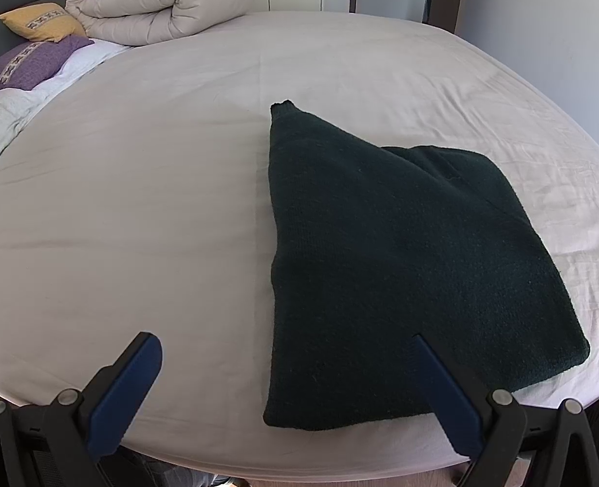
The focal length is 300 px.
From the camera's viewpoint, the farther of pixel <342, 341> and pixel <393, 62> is pixel <393, 62>.
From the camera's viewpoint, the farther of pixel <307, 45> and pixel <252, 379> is pixel <307, 45>.
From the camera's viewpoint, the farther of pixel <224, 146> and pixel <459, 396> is pixel <224, 146>.
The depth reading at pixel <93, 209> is 257 mm.
